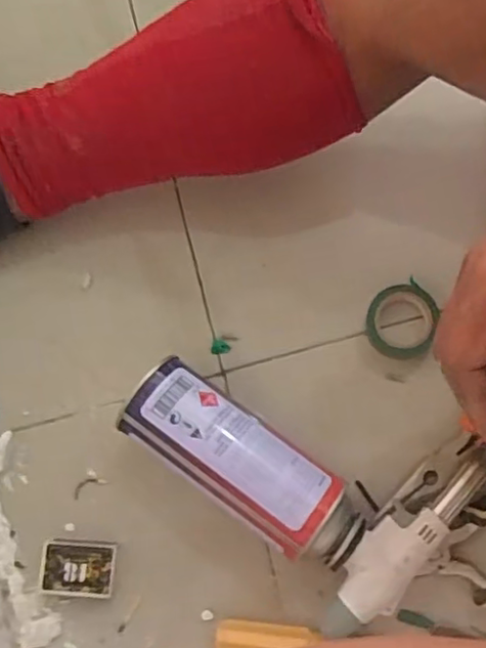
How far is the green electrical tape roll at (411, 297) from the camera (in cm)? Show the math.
Opposite edges: (410, 278), (410, 360)
Real size ≈ 6.3 cm
Size in pixels = 360 − 278 = 82 px
Focal length ≈ 630 px
Distance = focal length × real size / size in pixels = 630 × 6.3 / 82 = 48.4 cm
